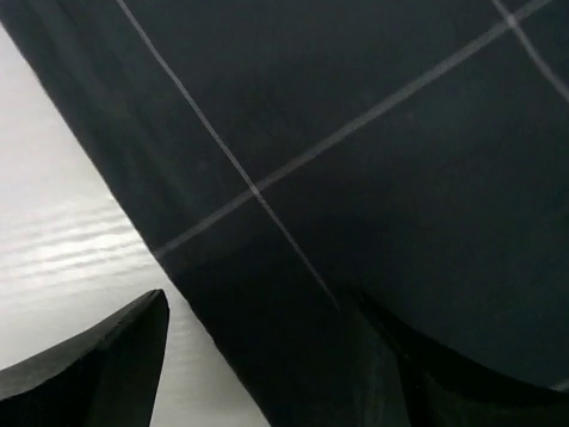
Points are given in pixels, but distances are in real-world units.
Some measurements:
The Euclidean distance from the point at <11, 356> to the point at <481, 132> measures 17.7 centimeters.
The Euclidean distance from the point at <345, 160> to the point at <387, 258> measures 3.3 centimeters.
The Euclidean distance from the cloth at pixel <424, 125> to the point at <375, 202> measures 2.6 centimeters.
